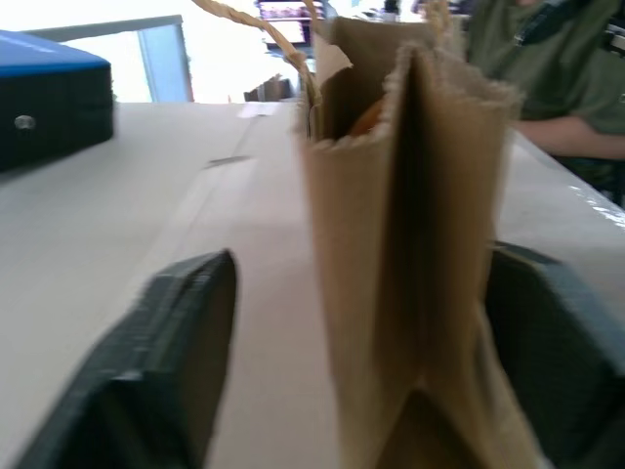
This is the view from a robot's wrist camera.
**Which lies at a shorter distance from the camera: the spot at (x=569, y=181) or the spot at (x=572, y=302)? Answer in JSON.**
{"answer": "spot at (x=572, y=302)"}

**Which lies at a shorter distance from the camera: the spot at (x=107, y=98) or the spot at (x=172, y=274)? Answer in JSON.**
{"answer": "spot at (x=172, y=274)"}

**Which lies at a shorter distance from the camera: the spot at (x=590, y=192) or the spot at (x=96, y=359)? Answer in JSON.**
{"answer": "spot at (x=96, y=359)"}

**Depth of the spot at (x=580, y=281) from the viewer (centimetres)? Roughly is fine. Answer in JSON.**
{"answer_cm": 7}

